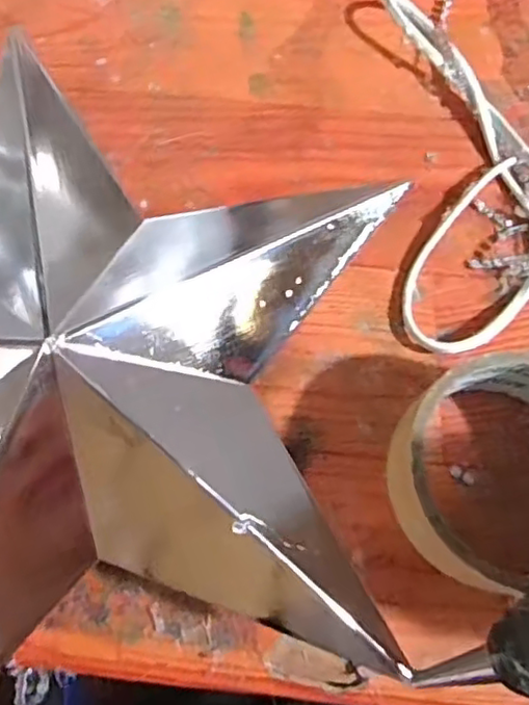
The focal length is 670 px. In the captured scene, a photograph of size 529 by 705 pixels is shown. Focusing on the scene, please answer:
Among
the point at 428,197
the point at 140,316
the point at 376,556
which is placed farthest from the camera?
the point at 428,197

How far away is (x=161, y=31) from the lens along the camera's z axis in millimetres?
349

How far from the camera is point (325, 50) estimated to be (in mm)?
353

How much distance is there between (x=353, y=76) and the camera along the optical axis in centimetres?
35.0

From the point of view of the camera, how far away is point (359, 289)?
312mm

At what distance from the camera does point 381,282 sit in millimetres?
313

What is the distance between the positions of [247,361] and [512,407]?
140 millimetres

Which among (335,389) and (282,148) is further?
(282,148)

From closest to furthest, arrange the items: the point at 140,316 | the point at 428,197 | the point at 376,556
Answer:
the point at 140,316
the point at 376,556
the point at 428,197

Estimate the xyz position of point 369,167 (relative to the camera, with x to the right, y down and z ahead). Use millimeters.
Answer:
(52, -93, 334)

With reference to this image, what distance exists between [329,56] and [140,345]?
0.745 ft

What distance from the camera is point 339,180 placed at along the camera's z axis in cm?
33.1

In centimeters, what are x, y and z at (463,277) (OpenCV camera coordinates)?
(9.2, -3.6, 31.7)

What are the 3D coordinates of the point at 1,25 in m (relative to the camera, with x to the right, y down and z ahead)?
(-0.144, -0.179, 0.349)

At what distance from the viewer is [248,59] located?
0.35 m

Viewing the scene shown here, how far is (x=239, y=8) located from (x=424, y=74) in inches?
4.20

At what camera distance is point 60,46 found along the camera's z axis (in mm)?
345

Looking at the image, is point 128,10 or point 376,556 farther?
point 128,10

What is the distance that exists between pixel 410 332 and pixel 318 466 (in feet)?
0.24

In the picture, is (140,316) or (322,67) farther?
(322,67)

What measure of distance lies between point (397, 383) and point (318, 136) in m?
0.13

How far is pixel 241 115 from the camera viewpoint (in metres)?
0.34

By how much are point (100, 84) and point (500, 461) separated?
26.7 cm
